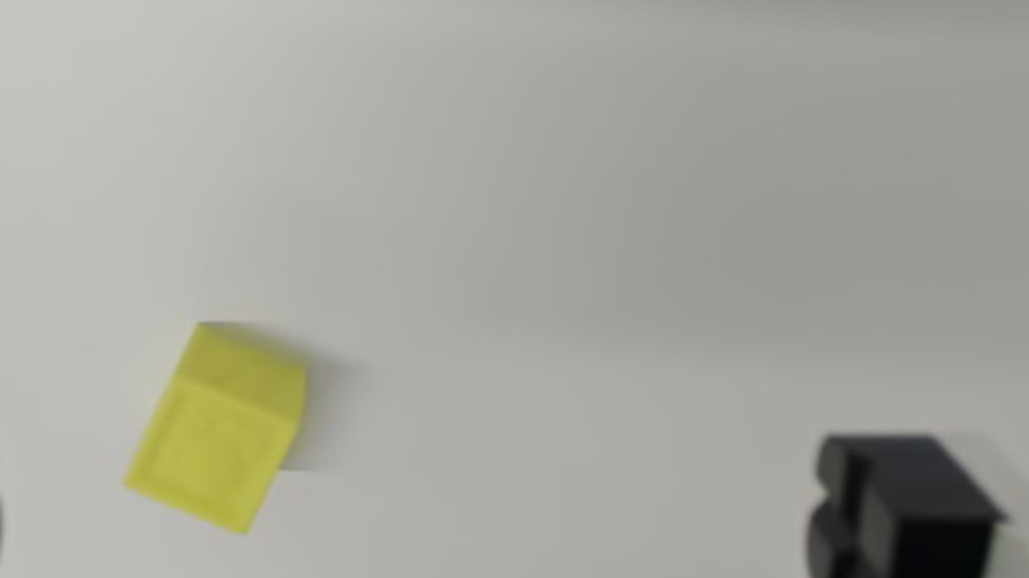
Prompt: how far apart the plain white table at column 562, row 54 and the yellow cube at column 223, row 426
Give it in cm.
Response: 20.7 centimeters

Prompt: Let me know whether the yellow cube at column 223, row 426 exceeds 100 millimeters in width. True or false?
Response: false

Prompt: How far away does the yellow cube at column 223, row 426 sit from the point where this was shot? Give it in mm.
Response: 418 millimeters

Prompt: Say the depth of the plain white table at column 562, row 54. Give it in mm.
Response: 437 millimeters

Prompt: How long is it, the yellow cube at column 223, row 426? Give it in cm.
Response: 7.9 centimeters

